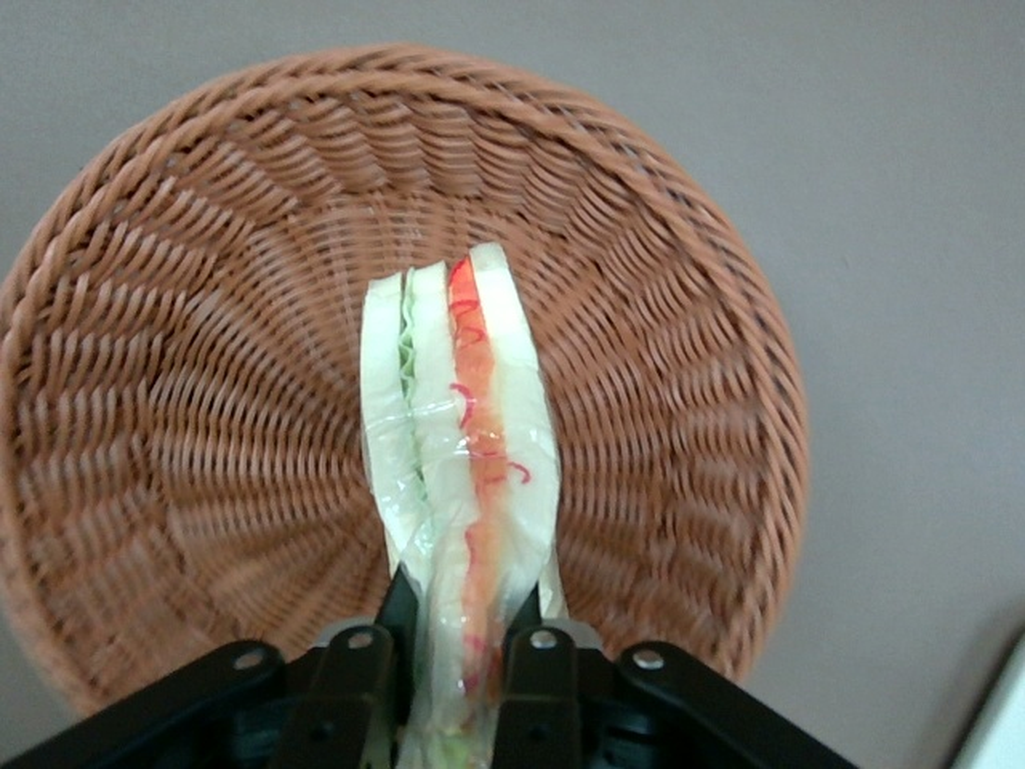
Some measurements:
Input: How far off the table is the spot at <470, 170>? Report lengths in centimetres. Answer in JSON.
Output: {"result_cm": 2.7}
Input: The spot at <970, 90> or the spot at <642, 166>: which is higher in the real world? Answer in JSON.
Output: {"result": "spot at <642, 166>"}
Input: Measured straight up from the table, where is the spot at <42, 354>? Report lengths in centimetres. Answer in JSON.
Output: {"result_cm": 4.6}
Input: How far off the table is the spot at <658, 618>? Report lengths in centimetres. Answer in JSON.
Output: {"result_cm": 3.0}
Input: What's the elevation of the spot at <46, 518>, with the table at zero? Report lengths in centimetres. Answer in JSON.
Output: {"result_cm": 4.3}
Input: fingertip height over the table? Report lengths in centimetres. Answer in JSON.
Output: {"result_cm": 11.1}
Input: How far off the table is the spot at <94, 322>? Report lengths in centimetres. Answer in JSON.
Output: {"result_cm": 3.7}
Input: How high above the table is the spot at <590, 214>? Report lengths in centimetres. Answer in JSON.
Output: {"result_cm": 3.2}
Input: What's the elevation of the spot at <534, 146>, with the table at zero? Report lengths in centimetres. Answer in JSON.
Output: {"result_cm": 4.7}
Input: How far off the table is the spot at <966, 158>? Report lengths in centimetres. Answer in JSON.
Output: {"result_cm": 0.0}
